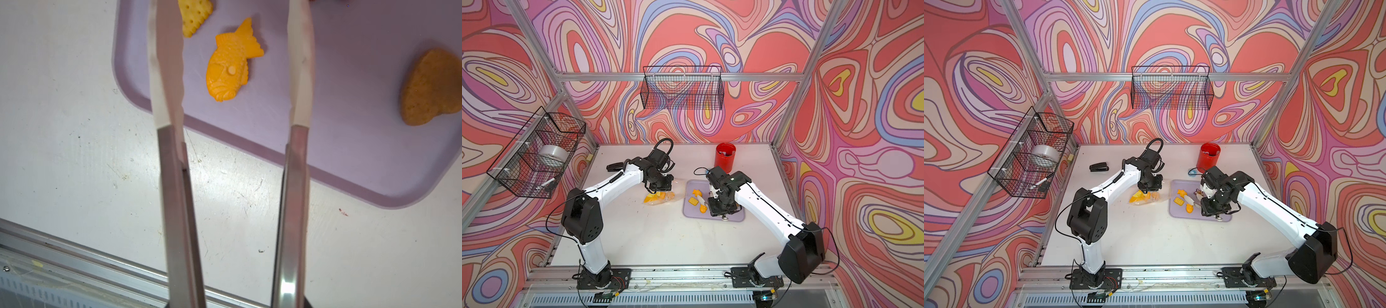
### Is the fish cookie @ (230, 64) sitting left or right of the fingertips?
left

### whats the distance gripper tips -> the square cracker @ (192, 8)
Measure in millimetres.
201mm

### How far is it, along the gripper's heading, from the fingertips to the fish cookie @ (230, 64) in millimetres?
138mm

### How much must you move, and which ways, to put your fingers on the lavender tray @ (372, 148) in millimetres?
125mm right, 18mm up, 129mm forward

